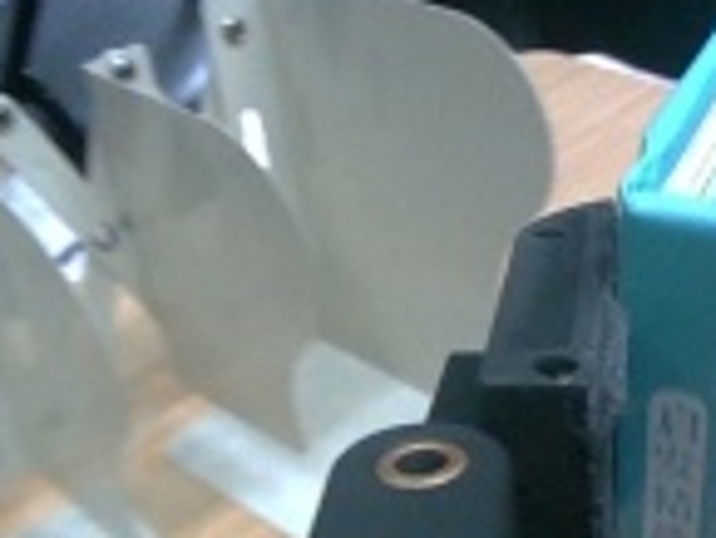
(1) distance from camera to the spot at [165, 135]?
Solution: Estimated at 365 mm.
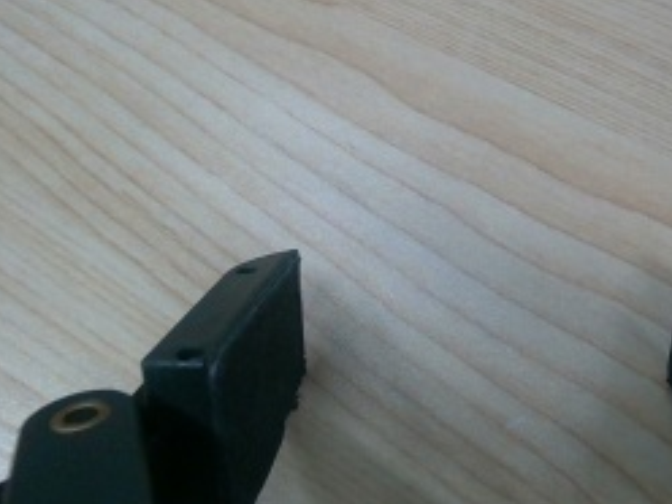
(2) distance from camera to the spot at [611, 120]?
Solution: Estimated at 127 mm.
